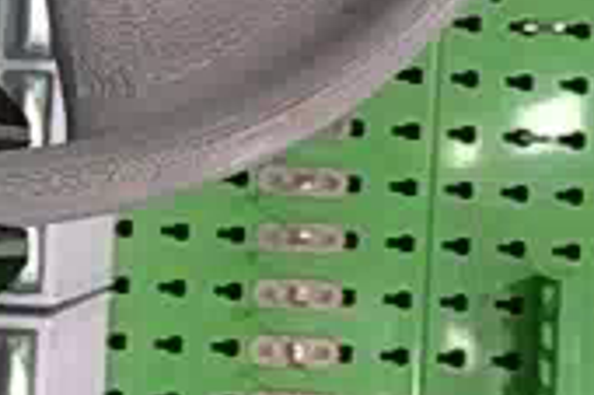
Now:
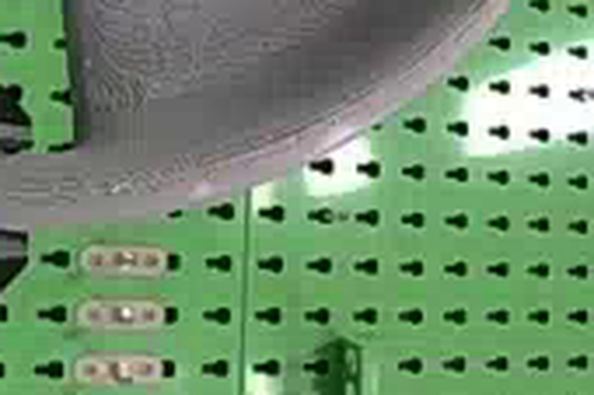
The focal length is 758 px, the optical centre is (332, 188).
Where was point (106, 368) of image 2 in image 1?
[284, 293]
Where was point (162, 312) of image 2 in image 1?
[342, 238]
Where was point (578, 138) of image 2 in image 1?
out of view
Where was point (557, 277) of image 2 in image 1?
out of view
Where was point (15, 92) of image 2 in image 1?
hidden
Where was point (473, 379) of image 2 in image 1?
out of view
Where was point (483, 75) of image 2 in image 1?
out of view
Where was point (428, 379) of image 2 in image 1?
out of view
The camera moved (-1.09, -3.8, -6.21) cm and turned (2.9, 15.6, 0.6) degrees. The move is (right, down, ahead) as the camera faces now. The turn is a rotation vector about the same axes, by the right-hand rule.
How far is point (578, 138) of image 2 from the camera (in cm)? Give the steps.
In image 1: out of view, so can't triangulate
Depth by eye ≈ 84.5 cm
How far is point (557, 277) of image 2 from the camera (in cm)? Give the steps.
In image 1: out of view, so can't triangulate
Depth by eye ≈ 81.8 cm
